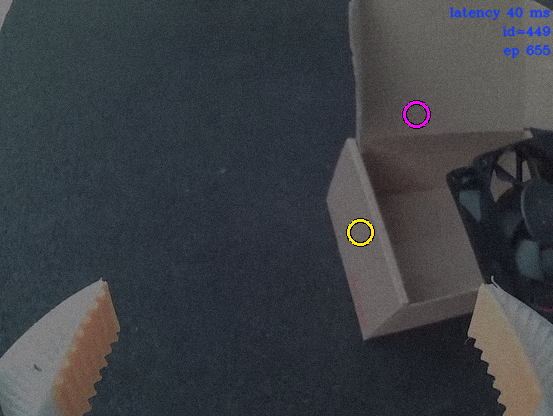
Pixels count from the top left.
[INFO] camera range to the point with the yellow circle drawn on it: 33.8 cm
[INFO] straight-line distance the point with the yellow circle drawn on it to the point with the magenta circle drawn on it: 9.6 cm
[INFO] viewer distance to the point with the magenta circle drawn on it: 33.4 cm
